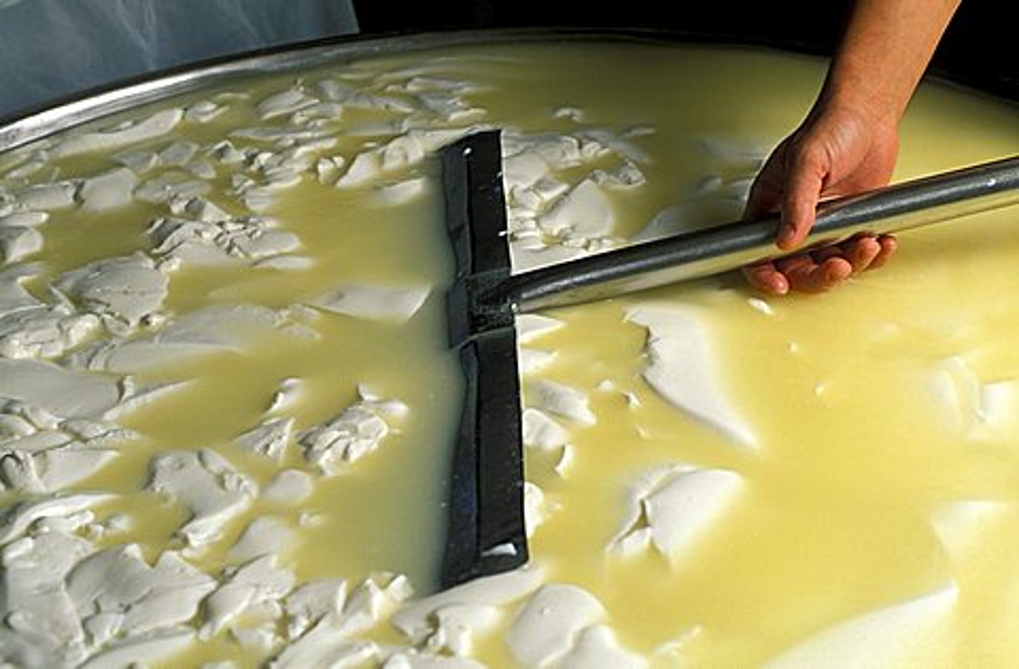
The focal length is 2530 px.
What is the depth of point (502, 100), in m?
2.32
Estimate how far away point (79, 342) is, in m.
1.94
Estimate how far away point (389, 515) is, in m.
1.74
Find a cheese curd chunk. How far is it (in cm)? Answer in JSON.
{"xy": [688, 368], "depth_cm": 187.2}
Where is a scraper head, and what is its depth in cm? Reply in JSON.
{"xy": [485, 374], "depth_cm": 187.3}
